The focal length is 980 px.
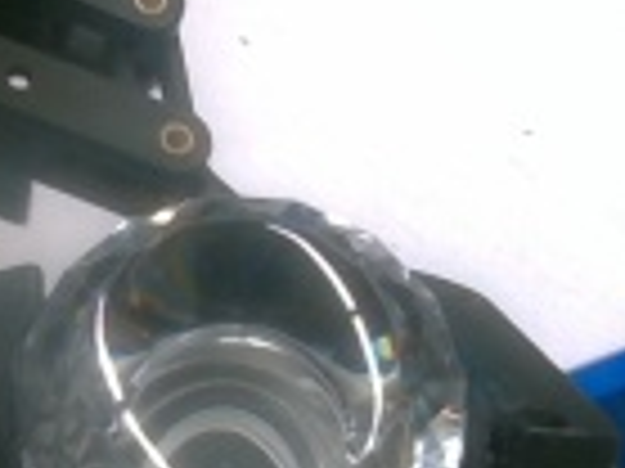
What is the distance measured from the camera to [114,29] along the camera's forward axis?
5.60 inches

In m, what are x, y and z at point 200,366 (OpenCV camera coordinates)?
(-0.009, 0.010, 0.074)

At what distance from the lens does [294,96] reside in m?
0.359

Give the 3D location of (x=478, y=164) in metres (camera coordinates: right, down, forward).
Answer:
(0.050, -0.021, 0.328)

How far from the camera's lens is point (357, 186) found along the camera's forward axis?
31.8 centimetres

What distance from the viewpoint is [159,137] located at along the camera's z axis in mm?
135

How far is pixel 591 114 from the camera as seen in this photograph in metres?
0.350

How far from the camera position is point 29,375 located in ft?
0.235

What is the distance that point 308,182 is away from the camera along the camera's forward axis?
0.320 meters

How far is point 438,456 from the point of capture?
0.246 feet

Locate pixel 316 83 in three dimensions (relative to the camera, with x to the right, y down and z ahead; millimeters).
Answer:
(0, -54, 366)

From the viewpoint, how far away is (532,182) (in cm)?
32.1
